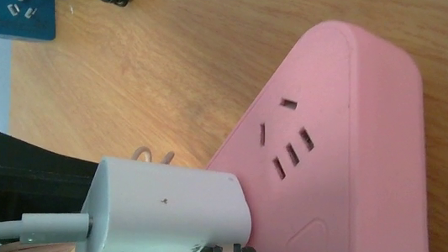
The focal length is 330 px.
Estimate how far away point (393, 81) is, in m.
0.084
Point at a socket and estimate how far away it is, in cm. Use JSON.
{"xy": [325, 153], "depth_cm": 8.2}
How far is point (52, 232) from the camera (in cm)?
8.6
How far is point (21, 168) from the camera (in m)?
0.094
